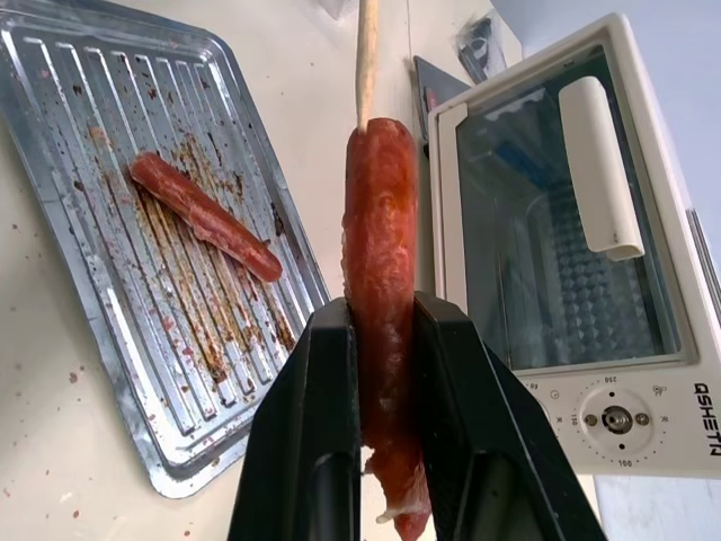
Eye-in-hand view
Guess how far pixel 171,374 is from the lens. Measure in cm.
20.8 cm or so.
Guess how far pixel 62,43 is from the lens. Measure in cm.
20.1 cm or so.
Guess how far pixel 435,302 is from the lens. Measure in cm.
8.5 cm or so.
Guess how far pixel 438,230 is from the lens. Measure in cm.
36.7 cm or so.
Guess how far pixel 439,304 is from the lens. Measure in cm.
8.4 cm or so.
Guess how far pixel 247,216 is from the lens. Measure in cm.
25.8 cm or so.
